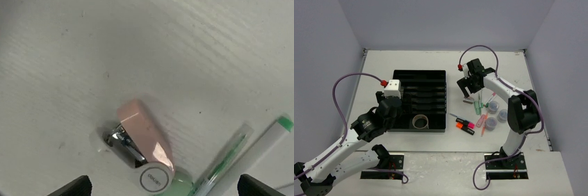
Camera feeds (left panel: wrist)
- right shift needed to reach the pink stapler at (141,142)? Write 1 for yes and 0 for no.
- 0
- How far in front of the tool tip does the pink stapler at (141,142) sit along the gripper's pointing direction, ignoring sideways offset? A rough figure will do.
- 4 cm.
